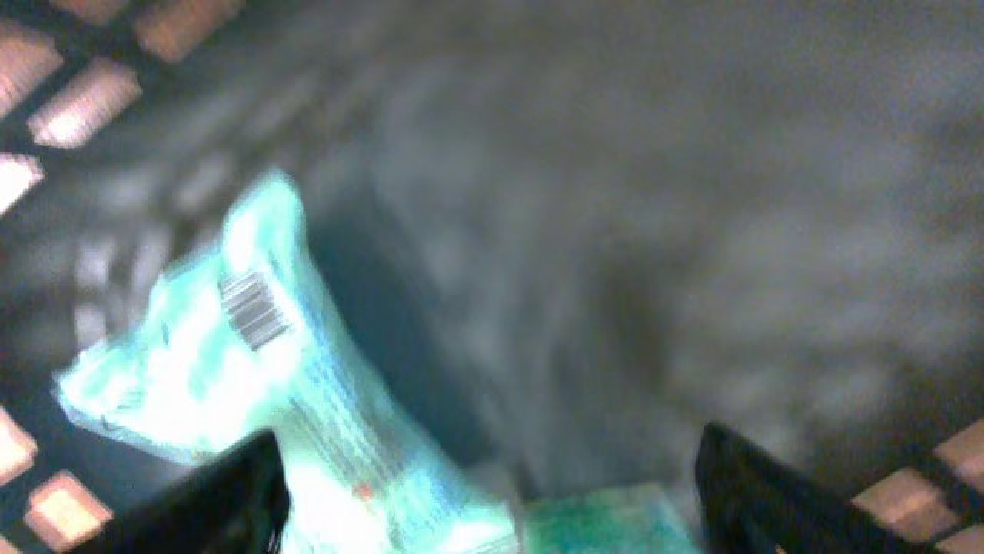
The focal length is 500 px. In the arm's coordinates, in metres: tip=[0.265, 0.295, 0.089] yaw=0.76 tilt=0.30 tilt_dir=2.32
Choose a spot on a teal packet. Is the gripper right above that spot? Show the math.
Teal packet: pixel (620, 520)
Where the gripper would land: (490, 347)
Error right in the picture ≈ 0.047 m
Error up in the picture ≈ -0.062 m
Picture right, in the arm's axes = (cos(yaw), sin(yaw)) = (cos(0.76), sin(0.76)) = (0.725, 0.689)
Picture up, in the arm's axes = (-sin(yaw), cos(yaw)) = (-0.689, 0.725)
Move = error right × picture right + error up × picture up = 0.047 × (0.725, 0.689) + (-0.062) × (-0.689, 0.725) = (0.077, -0.013) m
New position = tip + move = (0.265, 0.295) + (0.077, -0.013) = (0.342, 0.282) m
Distance to move = √(0.077² + (-0.013)²) = 0.078 m
Lined up (within 0.02 m)? 0.078 ≥ 0.02, so no
